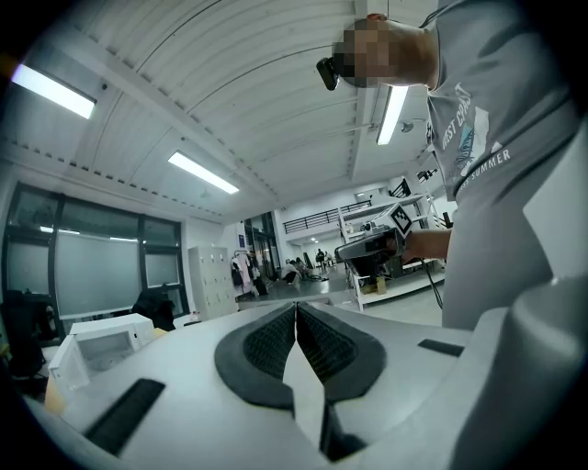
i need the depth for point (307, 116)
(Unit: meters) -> 1.50 meters
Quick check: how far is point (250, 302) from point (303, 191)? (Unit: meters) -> 3.37 meters
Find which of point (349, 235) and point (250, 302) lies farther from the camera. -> Point (250, 302)
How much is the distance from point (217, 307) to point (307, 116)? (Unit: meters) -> 3.88 meters
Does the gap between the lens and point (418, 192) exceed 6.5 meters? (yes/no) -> No
